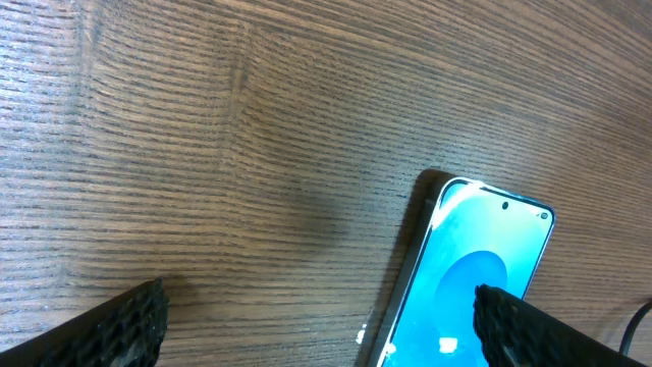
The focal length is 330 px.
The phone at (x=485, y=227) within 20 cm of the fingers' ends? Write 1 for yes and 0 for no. 1
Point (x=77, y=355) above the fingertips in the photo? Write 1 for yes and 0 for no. 0
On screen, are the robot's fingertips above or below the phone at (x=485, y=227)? below
